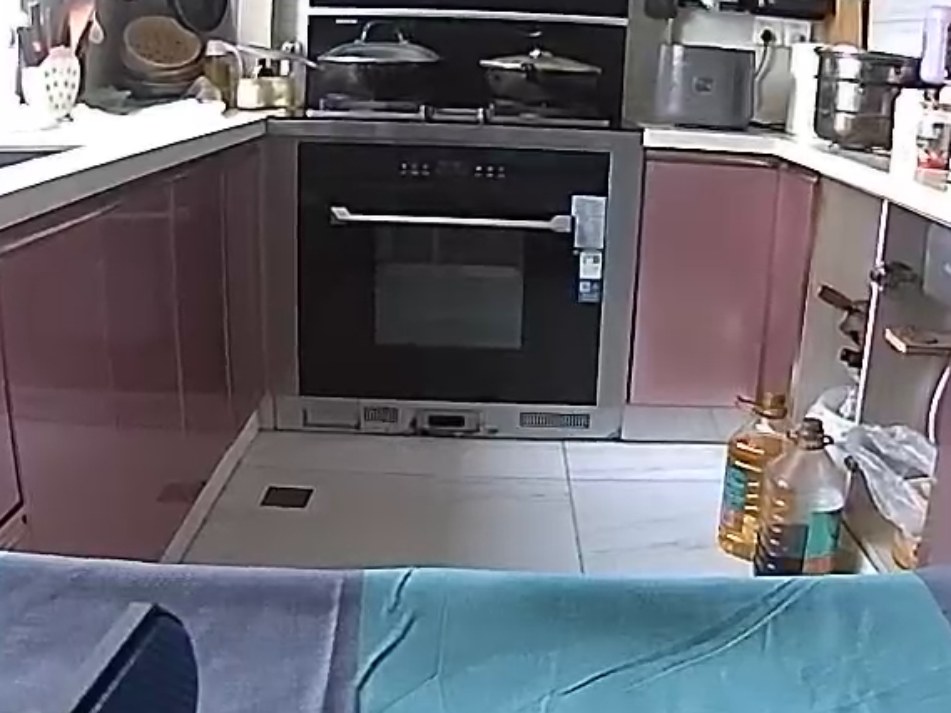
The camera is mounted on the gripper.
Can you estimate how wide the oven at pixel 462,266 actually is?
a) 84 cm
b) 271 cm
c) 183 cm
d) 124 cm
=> a)
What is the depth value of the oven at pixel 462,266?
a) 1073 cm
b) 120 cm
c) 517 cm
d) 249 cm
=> d)
